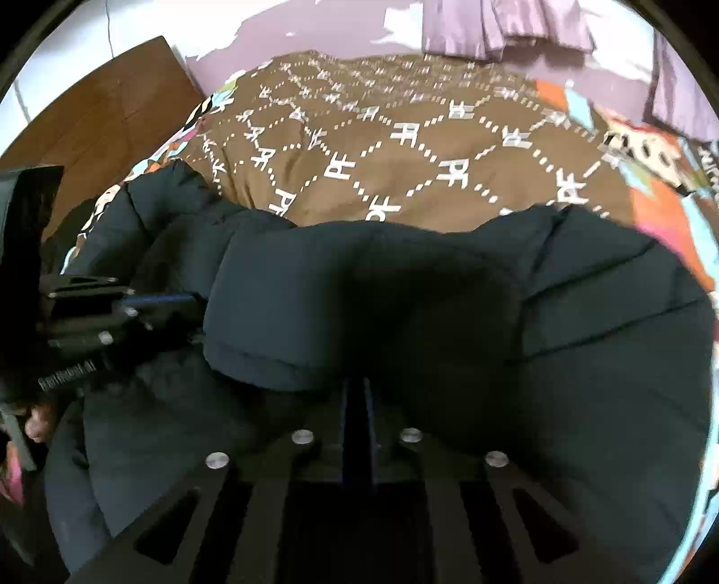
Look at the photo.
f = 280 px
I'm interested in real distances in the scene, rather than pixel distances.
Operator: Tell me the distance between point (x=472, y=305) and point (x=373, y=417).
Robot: 6.2 cm
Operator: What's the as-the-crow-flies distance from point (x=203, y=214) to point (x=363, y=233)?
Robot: 13.9 cm
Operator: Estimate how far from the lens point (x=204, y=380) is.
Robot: 13.2 cm
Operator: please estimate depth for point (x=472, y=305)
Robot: 11.0 cm
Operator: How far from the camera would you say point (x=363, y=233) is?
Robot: 12.5 cm
